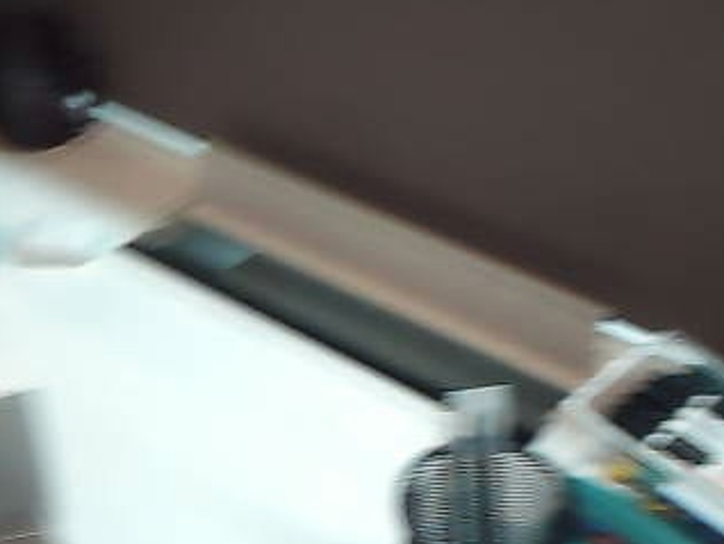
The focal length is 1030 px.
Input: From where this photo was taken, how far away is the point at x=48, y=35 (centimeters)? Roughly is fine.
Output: 93 centimeters
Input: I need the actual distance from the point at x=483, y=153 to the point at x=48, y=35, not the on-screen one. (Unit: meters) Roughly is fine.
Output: 0.42 meters
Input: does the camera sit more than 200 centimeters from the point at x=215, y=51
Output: No
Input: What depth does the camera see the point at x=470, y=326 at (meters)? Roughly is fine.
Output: 0.77 meters
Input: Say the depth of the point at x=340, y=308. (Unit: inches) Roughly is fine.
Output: 31 inches
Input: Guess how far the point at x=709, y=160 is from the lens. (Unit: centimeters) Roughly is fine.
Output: 64 centimeters
